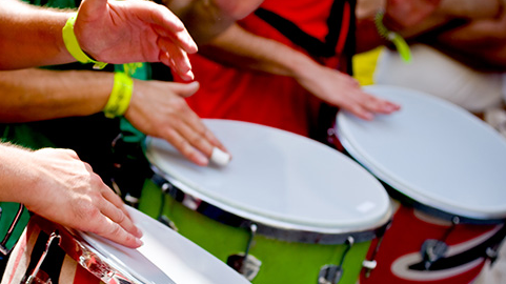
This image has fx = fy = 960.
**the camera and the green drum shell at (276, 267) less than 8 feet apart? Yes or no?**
Yes

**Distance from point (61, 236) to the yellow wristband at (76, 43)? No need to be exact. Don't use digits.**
One foot

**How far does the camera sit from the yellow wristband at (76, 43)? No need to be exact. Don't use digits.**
Four feet

